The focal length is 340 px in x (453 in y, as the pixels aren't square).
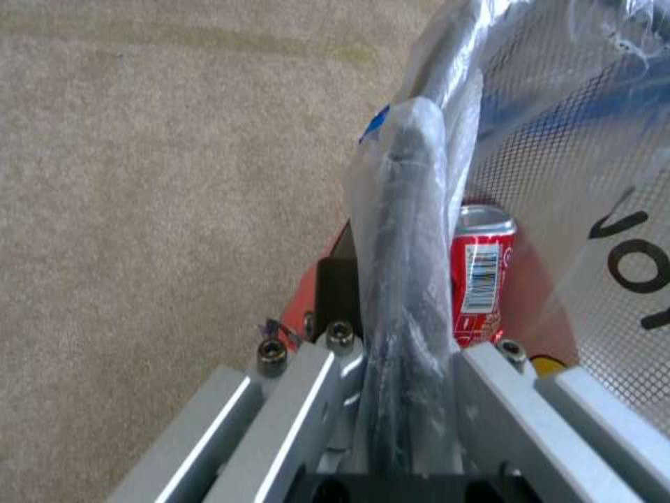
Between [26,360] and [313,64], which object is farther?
[313,64]

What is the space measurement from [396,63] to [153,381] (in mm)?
587

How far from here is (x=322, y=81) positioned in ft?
1.93

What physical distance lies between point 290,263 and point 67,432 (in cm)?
25.0

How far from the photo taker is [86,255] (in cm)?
36.7

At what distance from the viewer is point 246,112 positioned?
51.3 cm

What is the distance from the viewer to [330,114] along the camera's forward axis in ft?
1.84

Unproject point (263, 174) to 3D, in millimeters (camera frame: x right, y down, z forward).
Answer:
(-99, -80, 475)

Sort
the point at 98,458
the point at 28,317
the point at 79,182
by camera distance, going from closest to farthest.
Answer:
the point at 98,458, the point at 28,317, the point at 79,182

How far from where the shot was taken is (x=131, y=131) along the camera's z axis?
0.44 metres

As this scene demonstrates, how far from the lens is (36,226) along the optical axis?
365 mm

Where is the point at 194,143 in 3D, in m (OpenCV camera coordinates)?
(-0.191, -0.110, 0.463)

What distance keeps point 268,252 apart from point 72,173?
0.24m

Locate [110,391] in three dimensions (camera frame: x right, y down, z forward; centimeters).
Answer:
(-21.4, 10.1, 32.3)

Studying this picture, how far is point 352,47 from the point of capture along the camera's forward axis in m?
0.65

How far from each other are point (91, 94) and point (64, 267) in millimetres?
198

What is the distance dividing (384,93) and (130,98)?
407 millimetres

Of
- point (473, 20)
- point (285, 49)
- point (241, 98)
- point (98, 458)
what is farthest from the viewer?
point (285, 49)

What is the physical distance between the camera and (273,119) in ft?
1.71

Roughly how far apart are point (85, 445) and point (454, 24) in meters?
0.37

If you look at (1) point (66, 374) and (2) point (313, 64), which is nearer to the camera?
(1) point (66, 374)

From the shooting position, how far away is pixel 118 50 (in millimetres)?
493

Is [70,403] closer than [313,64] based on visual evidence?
Yes
